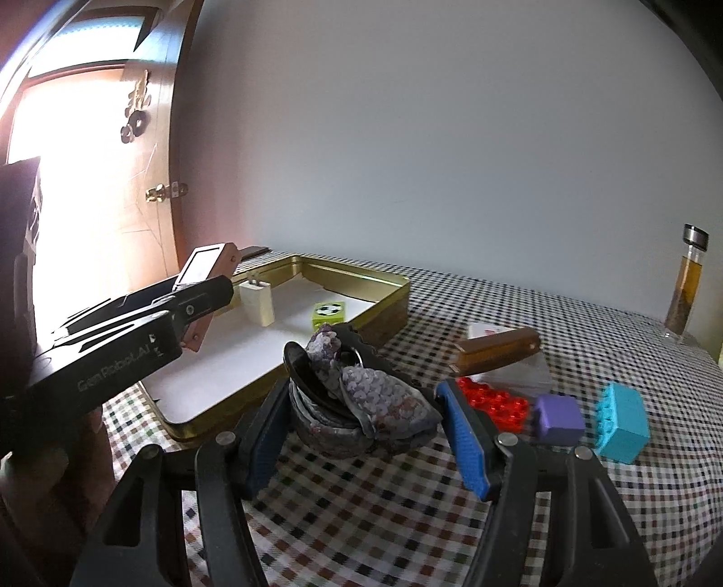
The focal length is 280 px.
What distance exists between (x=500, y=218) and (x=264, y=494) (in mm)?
521

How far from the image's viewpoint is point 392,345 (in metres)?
0.28

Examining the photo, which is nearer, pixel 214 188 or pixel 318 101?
pixel 318 101

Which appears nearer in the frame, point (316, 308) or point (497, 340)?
point (497, 340)

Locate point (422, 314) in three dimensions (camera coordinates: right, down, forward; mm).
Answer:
(75, 6, 351)

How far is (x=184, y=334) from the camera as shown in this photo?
0.12 m

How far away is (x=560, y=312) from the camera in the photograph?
36.4 centimetres

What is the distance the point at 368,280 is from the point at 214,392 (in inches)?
8.91

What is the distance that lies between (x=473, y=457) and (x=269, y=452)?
63 mm

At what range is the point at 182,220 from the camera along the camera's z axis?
745mm

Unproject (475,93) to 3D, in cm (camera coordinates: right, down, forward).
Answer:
(20.6, -40.2, 36.5)

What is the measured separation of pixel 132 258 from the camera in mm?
931

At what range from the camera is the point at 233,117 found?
61.5cm

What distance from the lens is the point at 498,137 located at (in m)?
0.39

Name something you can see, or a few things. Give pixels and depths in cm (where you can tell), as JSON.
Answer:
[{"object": "white box", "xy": [518, 376], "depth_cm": 19.5}, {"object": "glass bottle", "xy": [687, 280]}, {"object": "black strap", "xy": [362, 398], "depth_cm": 9.5}, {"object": "green cube", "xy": [329, 313], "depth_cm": 26.3}, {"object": "purple block", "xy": [558, 418], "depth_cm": 15.3}, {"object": "red brick", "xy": [495, 402], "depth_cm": 17.4}]

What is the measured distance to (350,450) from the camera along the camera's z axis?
91mm

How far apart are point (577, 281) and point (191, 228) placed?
1182 millimetres

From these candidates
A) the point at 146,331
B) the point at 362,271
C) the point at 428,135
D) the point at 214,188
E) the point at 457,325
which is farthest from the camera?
the point at 214,188
